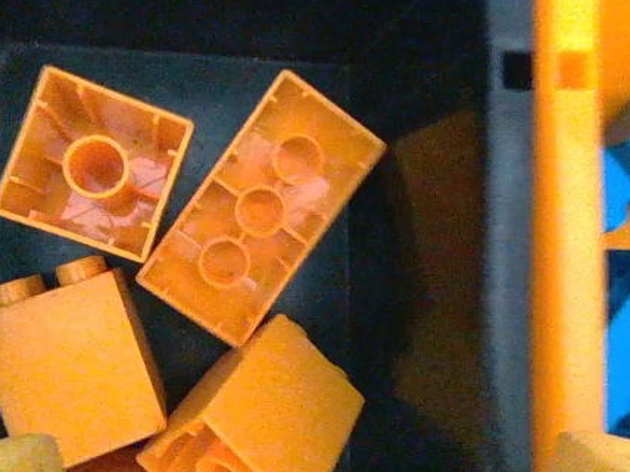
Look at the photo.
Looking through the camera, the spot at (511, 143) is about 4.0 in away.
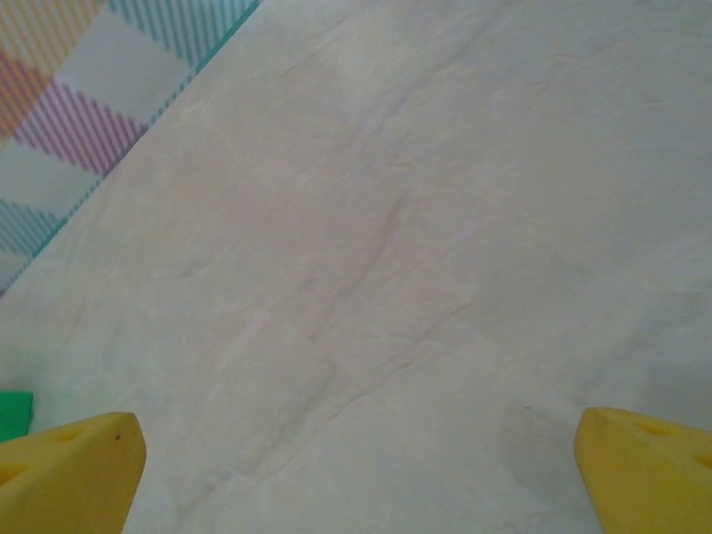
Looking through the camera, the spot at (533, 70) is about 8.2 in away.
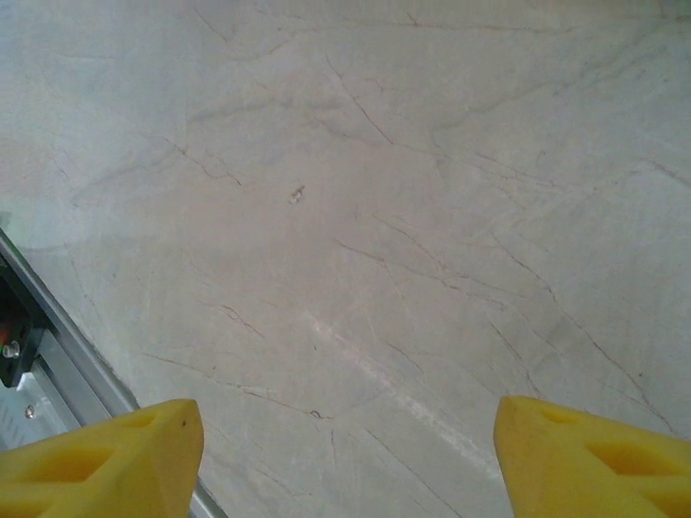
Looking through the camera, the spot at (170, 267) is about 9.9 in away.
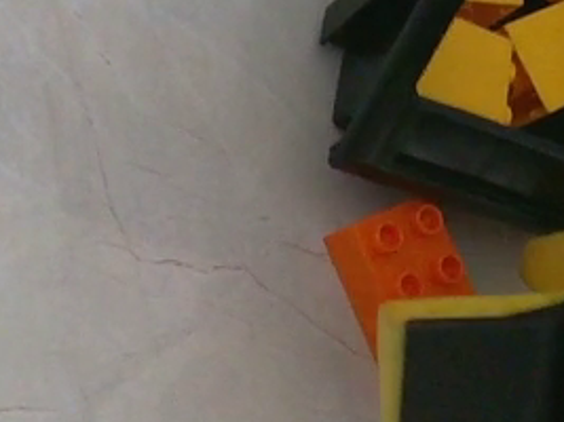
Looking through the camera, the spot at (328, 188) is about 10.7 in away.
